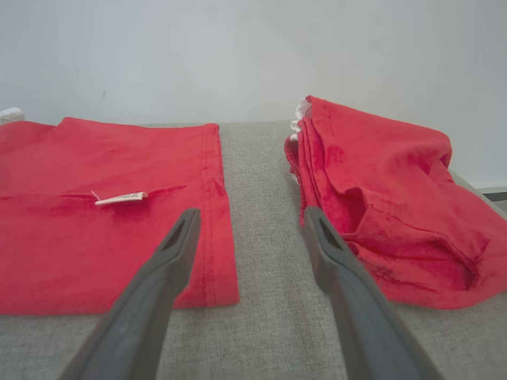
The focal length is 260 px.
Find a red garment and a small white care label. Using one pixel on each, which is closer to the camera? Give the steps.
Red garment: pixel (444, 255), depth ≈ 15.5 cm
Small white care label: pixel (131, 196), depth ≈ 17.6 cm
Depths: 15.5 < 17.6
Closer: red garment
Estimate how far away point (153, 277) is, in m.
0.07
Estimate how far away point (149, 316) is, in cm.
6.5
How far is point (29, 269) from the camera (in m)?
0.14
